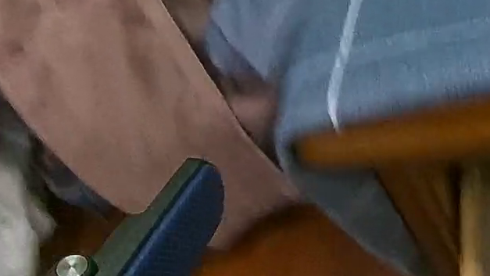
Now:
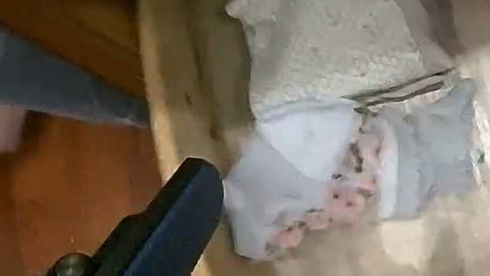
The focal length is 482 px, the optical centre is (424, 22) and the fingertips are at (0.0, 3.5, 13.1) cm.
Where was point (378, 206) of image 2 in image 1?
out of view
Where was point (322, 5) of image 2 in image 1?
out of view
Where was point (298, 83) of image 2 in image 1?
out of view
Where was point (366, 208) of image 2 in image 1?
out of view
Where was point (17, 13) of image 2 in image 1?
[394, 178]
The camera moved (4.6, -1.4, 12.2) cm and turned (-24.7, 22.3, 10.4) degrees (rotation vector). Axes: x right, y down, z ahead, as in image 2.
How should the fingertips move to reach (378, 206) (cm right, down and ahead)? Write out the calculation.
In image 1: out of view, so can't triangulate
Depth: about 23.6 cm
Right of the camera: about -2.4 cm
Down from the camera: about 9.5 cm
Offset = (right, down, depth) - fingertips = (-2.4, 9.5, 23.6) - (0.0, 3.5, 13.1) = (-2.4, 6.0, 10.5) cm
Between the fingers? no
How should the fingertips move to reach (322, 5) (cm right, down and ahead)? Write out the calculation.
In image 1: out of view, so can't triangulate
Depth: about 23.4 cm
Right of the camera: about -5.1 cm
Down from the camera: about -0.9 cm
Offset = (right, down, depth) - fingertips = (-5.1, -0.9, 23.4) - (0.0, 3.5, 13.1) = (-5.1, -4.4, 10.3) cm
Between the fingers? no
